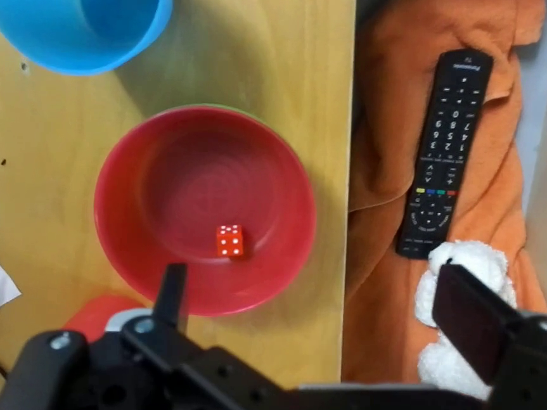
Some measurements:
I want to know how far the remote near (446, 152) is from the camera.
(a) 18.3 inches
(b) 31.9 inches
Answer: a
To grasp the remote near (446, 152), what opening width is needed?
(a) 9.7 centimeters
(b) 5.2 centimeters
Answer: b
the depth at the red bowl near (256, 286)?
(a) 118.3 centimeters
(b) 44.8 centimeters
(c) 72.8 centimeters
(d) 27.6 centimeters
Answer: d
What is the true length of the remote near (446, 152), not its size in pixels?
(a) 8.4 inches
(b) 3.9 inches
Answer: a
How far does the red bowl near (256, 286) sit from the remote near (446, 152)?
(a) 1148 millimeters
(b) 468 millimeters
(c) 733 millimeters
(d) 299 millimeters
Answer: d
